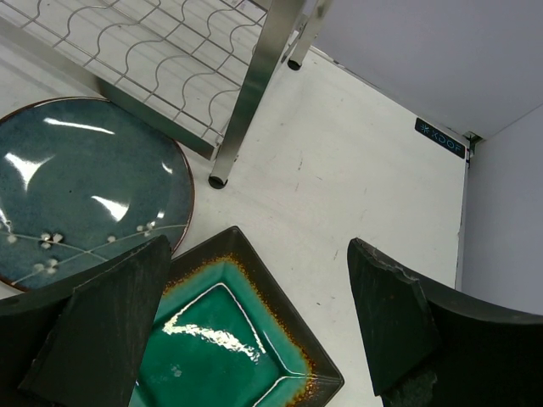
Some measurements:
In the left-right direction, the rack leg near (280, 27) is displaced from the claw by 1.1 cm right.
The dark teal plate near (231, 343) lies ahead of the gripper tips, along the gripper axis, by 2.5 cm.
The left/right displacement of the dark teal plate near (231, 343) relative to the tool tip is 3.5 cm left.
To be level with the rack leg near (280, 27), the gripper must still advance 14.9 cm.
